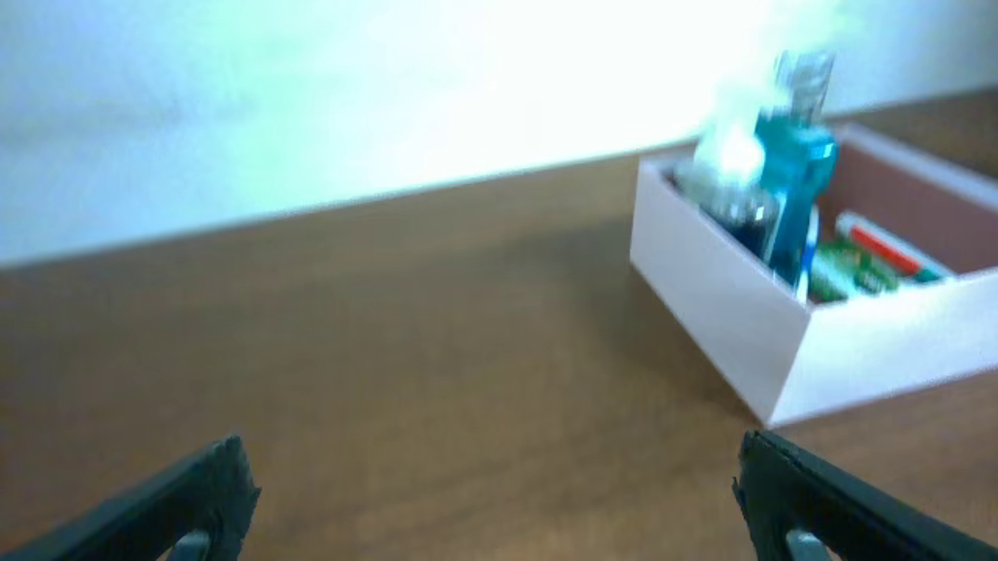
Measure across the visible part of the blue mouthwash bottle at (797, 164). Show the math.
Real size ≈ 13.8 cm
Edges: (792, 51), (802, 261)
Size in pixels = √((802 − 792)² + (261 − 51)²) = 210 px
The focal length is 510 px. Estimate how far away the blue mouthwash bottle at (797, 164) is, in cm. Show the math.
Depth = focal length × real size / size in pixels = 510 × 13.8 / 210 = 33.5 cm
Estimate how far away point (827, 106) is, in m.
0.688
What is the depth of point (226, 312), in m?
0.437
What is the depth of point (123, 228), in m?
0.540
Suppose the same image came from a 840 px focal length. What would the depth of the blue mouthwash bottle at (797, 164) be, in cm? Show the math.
Depth = focal length × real size / size in pixels = 840 × 13.8 / 210 = 55.2 cm
